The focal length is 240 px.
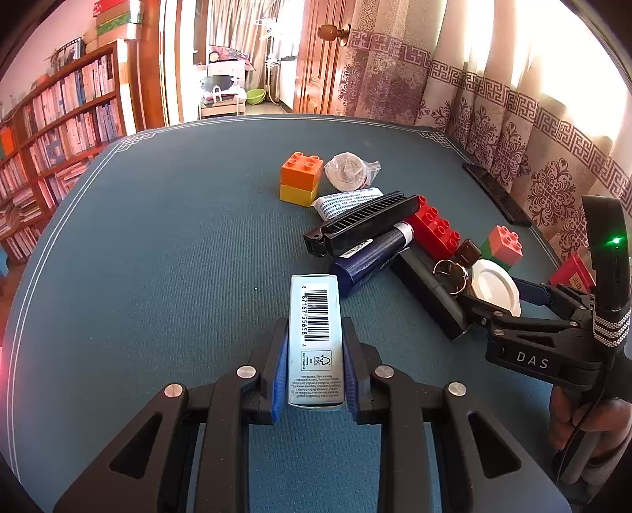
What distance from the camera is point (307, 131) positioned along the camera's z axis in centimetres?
36.2

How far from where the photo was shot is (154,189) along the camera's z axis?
9.05 inches

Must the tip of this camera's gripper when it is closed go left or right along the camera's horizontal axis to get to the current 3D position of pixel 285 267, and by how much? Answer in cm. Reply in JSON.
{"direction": "left", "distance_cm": 2.0}

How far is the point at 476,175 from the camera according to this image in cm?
35.4

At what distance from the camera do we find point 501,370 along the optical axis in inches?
5.51

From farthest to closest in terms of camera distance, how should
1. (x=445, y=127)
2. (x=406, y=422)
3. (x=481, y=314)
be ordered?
(x=445, y=127) > (x=481, y=314) > (x=406, y=422)

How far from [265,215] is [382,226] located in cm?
10.6

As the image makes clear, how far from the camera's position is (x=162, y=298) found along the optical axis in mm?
152

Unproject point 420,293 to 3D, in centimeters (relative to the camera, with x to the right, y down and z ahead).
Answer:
(8.3, 2.3, 17.3)

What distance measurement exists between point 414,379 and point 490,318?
2.64 inches

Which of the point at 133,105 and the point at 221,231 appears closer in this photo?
the point at 221,231

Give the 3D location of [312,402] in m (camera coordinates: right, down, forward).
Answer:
(0.000, 0.056, 0.086)

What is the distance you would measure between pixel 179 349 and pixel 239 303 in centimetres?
5.3

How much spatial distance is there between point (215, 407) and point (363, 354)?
5.6 cm

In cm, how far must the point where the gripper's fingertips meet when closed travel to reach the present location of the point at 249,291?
6.0

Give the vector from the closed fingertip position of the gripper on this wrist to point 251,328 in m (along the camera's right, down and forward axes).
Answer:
(-0.039, 0.007, 0.019)

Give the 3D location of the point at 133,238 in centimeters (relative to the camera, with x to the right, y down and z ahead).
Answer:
(-16.8, -2.4, 18.3)

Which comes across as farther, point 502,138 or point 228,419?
point 502,138

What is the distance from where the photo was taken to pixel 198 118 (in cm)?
245.0

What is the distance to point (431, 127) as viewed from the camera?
0.49 metres

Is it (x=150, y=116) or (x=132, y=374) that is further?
(x=150, y=116)

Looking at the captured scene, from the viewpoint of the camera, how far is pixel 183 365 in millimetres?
126

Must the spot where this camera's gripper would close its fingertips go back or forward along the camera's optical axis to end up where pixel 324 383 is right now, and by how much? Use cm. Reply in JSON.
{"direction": "back", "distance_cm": 4.0}

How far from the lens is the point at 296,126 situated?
1.231 ft

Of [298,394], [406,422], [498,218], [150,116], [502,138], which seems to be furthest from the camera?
[150,116]

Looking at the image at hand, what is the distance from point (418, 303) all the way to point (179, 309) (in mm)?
177

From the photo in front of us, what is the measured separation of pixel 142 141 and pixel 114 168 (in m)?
0.09
